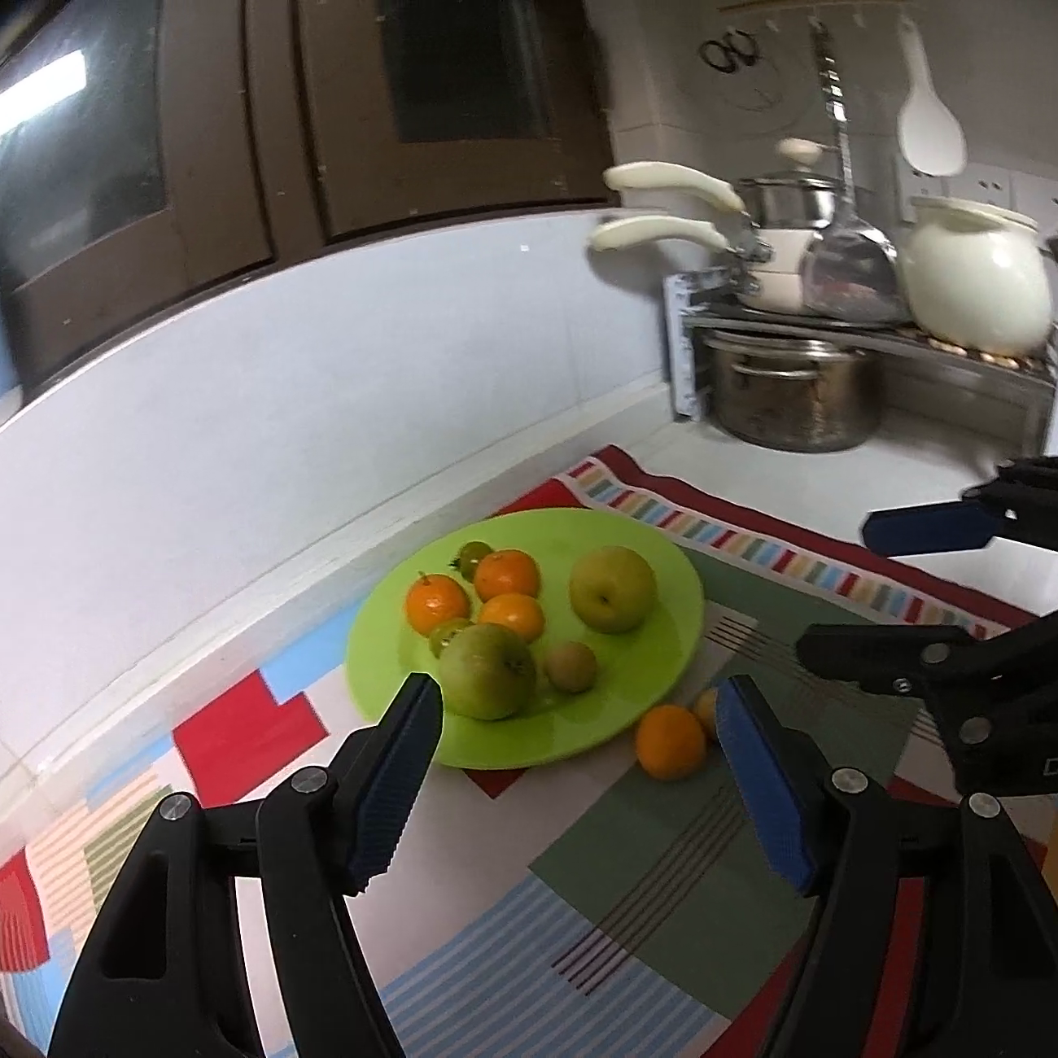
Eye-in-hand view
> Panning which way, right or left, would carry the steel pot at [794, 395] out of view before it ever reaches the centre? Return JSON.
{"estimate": "left"}
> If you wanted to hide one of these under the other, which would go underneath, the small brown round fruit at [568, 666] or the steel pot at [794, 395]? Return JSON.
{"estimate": "the small brown round fruit"}
